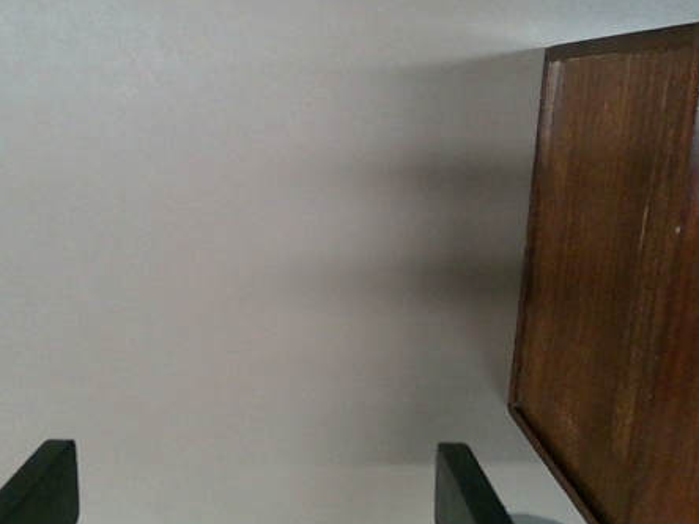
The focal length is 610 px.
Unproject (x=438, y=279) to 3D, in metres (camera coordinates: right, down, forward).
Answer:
(0.082, 0.016, 0.587)

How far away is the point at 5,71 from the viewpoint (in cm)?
49.6

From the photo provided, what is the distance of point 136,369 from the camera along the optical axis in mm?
581

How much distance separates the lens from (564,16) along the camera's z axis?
534 mm

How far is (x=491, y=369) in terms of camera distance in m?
0.62

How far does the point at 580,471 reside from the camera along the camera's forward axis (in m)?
0.49

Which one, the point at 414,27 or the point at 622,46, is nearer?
the point at 622,46

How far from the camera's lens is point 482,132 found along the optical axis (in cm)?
55.4

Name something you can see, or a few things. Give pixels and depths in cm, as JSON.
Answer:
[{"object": "box", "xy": [644, 317], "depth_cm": 40.0}]

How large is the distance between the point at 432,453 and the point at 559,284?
0.23m

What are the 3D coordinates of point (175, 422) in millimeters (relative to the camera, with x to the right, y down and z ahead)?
(-174, 160, 600)

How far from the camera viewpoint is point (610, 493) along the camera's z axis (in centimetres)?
44.3

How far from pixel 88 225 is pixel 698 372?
48.4 cm

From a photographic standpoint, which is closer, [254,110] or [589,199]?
[589,199]

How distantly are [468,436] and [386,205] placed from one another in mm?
255

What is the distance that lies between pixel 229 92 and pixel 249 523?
1.438 feet

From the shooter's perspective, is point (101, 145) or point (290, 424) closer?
point (101, 145)

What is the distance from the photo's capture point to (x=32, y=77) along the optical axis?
1.641ft
